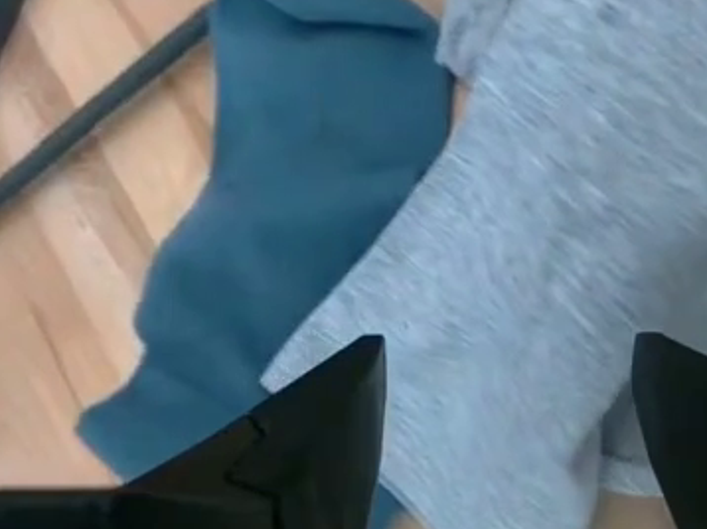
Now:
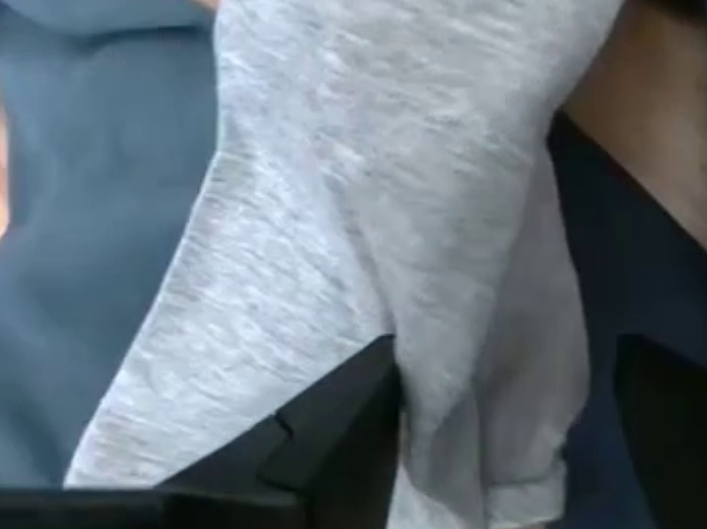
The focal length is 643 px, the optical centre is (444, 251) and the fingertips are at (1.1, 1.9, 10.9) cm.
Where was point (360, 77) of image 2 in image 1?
[619, 139]
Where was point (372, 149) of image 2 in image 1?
[614, 192]
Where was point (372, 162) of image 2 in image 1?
[612, 201]
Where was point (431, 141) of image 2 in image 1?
[665, 200]
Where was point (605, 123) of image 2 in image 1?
out of view
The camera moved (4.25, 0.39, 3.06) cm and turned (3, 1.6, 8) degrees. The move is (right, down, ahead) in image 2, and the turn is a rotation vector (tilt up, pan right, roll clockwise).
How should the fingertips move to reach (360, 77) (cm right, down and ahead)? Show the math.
Match in image 1: (619, 139)
Lens distortion: small
Without the rotation = (619, 139) rotated by (-3, -1.6, -8) degrees = (584, 152)
Shift in x = 584 − 360 = 224 px
Pixels from centre = 584 − 444 = 140 px
Depth = (focal length × move right − pixels from centre × move ahead) ÷ shift = (643 × 4.25 − 140 × 3.06) ÷ 224 = (2732.75 − 428.4) ÷ 224 = 2304.35 ÷ 224 = 10.3 cm
Right of the camera = (x − centre x) × depth ÷ focal length = (360 − 444) × 10.3 ÷ 643 = -1.3 cm
Down from the camera = (y − centre y) × depth ÷ focal length = (77 − 251) × 10.3 ÷ 643 = -2.8 cm
Offset = (right, down, depth) − fingertips = (-1.3, -2.8, 10.3) − (1.1, 1.9, 10.9) = (-2.4, -4.7, -0.6) cm
Would the fingertips close on that exact spot? no
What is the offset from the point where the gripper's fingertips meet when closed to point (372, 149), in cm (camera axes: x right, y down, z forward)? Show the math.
Match in image 1: (614, 192)
Lens distortion: small
Without the rotation = (614, 192) rotated by (-3, -1.6, -8) degrees = (587, 204)
Shift in x = 587 − 372 = 215 px
Pixels from centre = 587 − 444 = 143 px
Depth = (focal length × move right − pixels from centre × move ahead) ÷ shift = (643 × 4.25 − 143 × 3.06) ÷ 215 = (2732.75 − 437.58) ÷ 215 = 2295.17 ÷ 215 = 10.7 cm
Right of the camera = (x − centre x) × depth ÷ focal length = (372 − 444) × 10.7 ÷ 643 = -1.2 cm
Down from the camera = (y − centre y) × depth ÷ focal length = (149 − 251) × 10.7 ÷ 643 = -1.7 cm
Offset = (right, down, depth) − fingertips = (-1.2, -1.7, 10.7) − (1.1, 1.9, 10.9) = (-2.3, -3.6, -0.2) cm
Would the fingertips close on that exact spot? no
